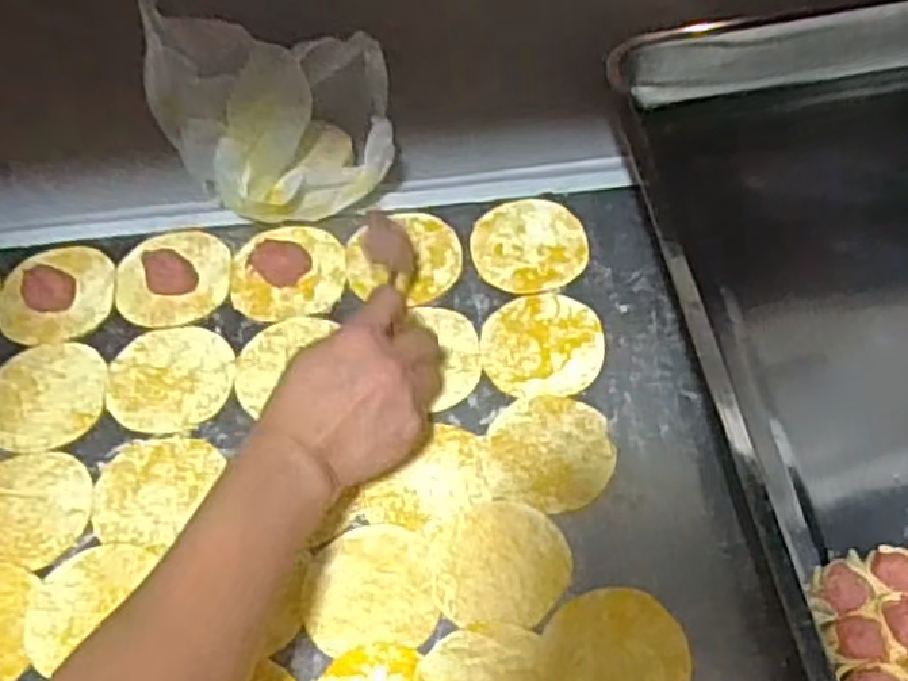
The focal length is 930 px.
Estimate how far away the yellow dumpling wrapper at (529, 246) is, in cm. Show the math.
Edge pixels: (469, 246), (589, 247)
Real span ~ 8.8 cm
Apparent span = sqrt((589 - 469)**2 + (247 - 246)**2) = 120 px
Depth = focal length * real span / apparent span = 930 * 8.8 / 120 = 68.2 cm
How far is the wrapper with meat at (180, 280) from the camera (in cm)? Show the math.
Edge pixels: (114, 281), (230, 280)
Real span ~ 8.4 cm
Apparent span = sqrt((230 - 114)**2 + (281 - 280)**2) = 116 px
Depth = focal length * real span / apparent span = 930 * 8.4 / 116 = 67.3 cm
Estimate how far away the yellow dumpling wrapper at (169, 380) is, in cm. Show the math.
Edge pixels: (107, 380), (233, 380)
Real span ~ 8.5 cm
Apparent span = 233 - 107 = 126 px
Depth = focal length * real span / apparent span = 930 * 8.5 / 126 = 62.7 cm
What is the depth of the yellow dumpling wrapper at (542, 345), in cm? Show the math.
Edge pixels: (480, 345), (605, 345)
Real span ~ 8.6 cm
Apparent span = 605 - 480 = 125 px
Depth = focal length * real span / apparent span = 930 * 8.6 / 125 = 64.0 cm
